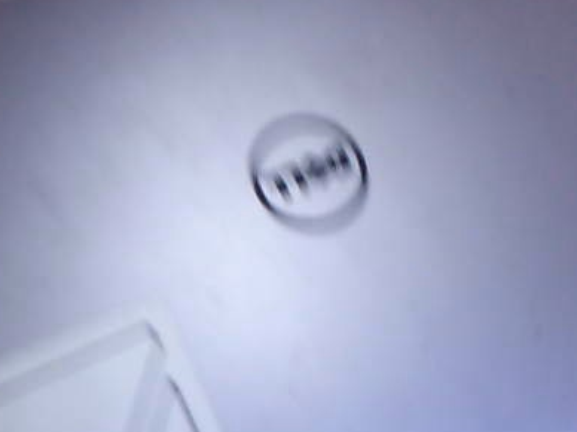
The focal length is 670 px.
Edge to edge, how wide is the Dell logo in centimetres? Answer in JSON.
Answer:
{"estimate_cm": 3.9}
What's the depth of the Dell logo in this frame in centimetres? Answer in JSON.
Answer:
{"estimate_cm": 22.7}
